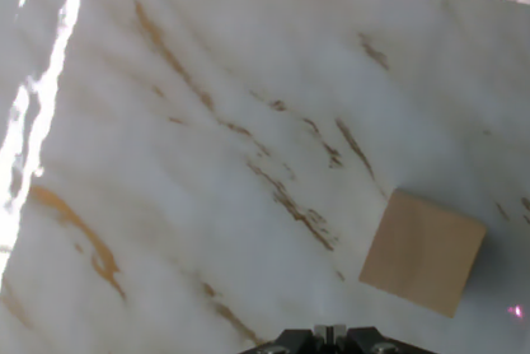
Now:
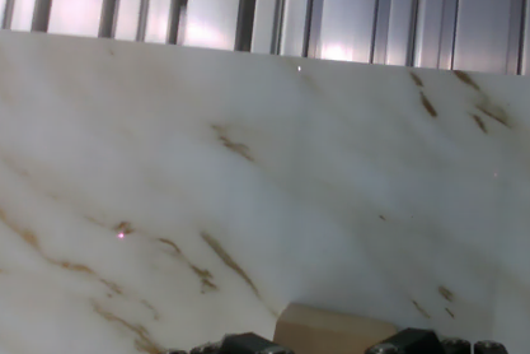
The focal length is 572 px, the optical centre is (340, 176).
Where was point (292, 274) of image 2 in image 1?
[404, 165]
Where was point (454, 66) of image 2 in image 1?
out of view
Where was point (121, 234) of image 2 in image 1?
[275, 110]
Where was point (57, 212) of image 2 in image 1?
[230, 83]
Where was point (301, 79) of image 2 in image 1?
[440, 4]
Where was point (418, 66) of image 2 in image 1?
out of view
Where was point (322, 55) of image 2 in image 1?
out of view
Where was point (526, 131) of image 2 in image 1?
out of view
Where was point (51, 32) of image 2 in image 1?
out of view
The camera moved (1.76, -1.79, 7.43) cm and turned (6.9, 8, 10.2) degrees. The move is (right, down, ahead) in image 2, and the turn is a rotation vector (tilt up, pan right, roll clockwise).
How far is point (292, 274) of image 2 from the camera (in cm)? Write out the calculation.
Same point in image 1: (404, 165)
Lens distortion: small
With the camera's turn undone = (404, 165) rotated by (-6.9, -8, -10.2) degrees = (327, 230)
Parallax in y = 230 - 274 = -44 px
Pixels from centre = 230 - 176 = 54 px
Depth = (focal length * move down - pixels from centre * move ahead) / parallax = (572 * (-1.79) - 54 * 7.43) / (-44) = (-1023.88 - 401.22) / (-44) = -1425.1 / (-44) = 32.4 cm
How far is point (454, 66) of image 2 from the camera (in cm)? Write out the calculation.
Same point in image 1: out of view, so can't triangulate
Depth by eye ~ 33.8 cm
